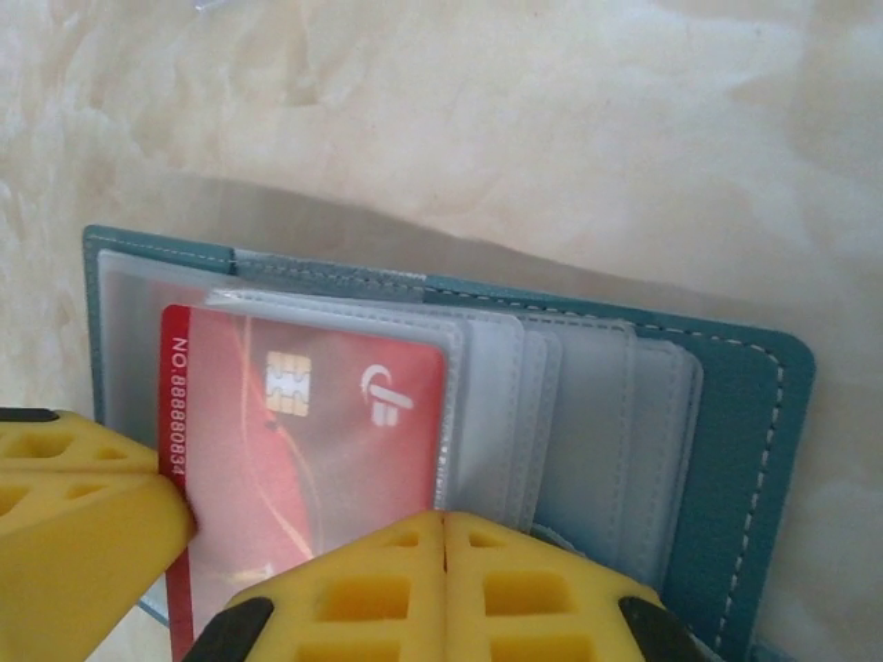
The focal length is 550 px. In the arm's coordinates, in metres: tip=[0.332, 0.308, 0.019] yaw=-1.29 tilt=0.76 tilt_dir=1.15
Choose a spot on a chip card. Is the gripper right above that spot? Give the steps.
Chip card: pixel (324, 429)
Spot straight below the gripper: (476, 525)
Gap right in the image: about -0.017 m
Gap up in the image: about 0.020 m
Image right, in the arm's axes = (cos(yaw), sin(yaw)) = (cos(-1.29), sin(-1.29)) = (0.277, -0.961)
Image up, in the arm's axes = (-sin(yaw), cos(yaw)) = (0.961, 0.277)
Move = gap right * image right + gap up * image up = -0.017 * (0.277, -0.961) + 0.020 * (0.961, 0.277) = (0.015, 0.022) m
Target = tip + move = (0.332, 0.308) + (0.015, 0.022) = (0.347, 0.330) m
Distance to move = sqrt(0.015^2 + 0.022^2) = 0.027 m
Lined up (within 0.02 m)? 0.027 >= 0.02, so no
